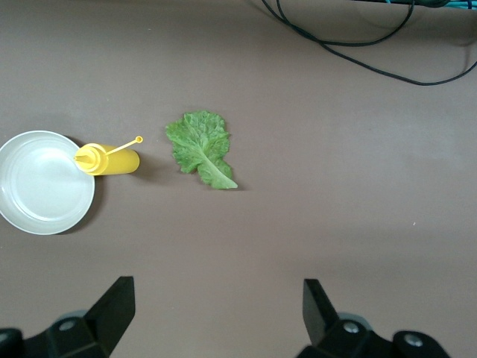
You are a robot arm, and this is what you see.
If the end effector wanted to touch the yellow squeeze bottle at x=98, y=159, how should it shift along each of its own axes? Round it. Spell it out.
left by eight inches, up by two inches and forward by ten inches
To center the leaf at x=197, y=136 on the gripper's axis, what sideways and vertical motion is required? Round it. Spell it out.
left by three inches and up by four inches
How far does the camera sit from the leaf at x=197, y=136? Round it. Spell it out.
twenty-one inches
